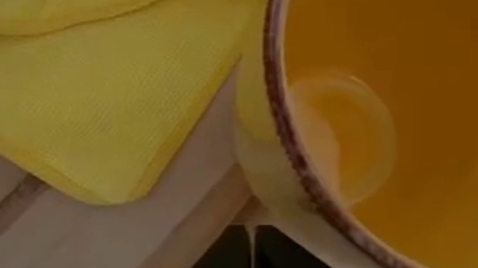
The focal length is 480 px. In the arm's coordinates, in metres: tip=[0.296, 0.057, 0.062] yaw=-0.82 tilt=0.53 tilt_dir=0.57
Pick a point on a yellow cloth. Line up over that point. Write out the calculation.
Yellow cloth: at (34, 19)
Spot straight below the gripper: (223, 255)
Gap right in the picture ≈ -0.066 m
Gap up in the picture ≈ 0.080 m
Picture right, in the arm's axes = (cos(yaw), sin(yaw)) = (cos(-0.82), sin(-0.82)) = (0.682, -0.731)
Picture up, in the arm's axes = (-sin(yaw), cos(yaw)) = (0.731, 0.682)
Move = gap right * picture right + gap up * picture up = -0.066 * (0.682, -0.731) + 0.080 * (0.731, 0.682) = (0.013, 0.103) m
Target = tip + move = (0.296, 0.057) + (0.013, 0.103) = (0.309, 0.160) m
Length of the move = sqrt(0.013^2 + 0.103^2) = 0.104 m
Lined up to begin with (within 0.02 m)? 0.104 >= 0.02, so no
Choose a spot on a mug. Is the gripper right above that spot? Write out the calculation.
Mug: at (462, 83)
Spot straight below the gripper: (223, 255)
Gap right in the picture ≈ 0.068 m
Gap up in the picture ≈ 0.050 m
Picture right, in the arm's axes = (cos(yaw), sin(yaw)) = (cos(-0.82), sin(-0.82)) = (0.682, -0.731)
Picture up, in the arm's axes = (-sin(yaw), cos(yaw)) = (0.731, 0.682)
Move = gap right * picture right + gap up * picture up = 0.068 * (0.682, -0.731) + 0.050 * (0.731, 0.682) = (0.083, -0.016) m
Target = tip + move = (0.296, 0.057) + (0.083, -0.016) = (0.379, 0.041) m
Length of the move = sqrt(0.083^2 + (-0.016)^2) = 0.085 m
Lined up (within 0.02 m)? 0.085 >= 0.02, so no
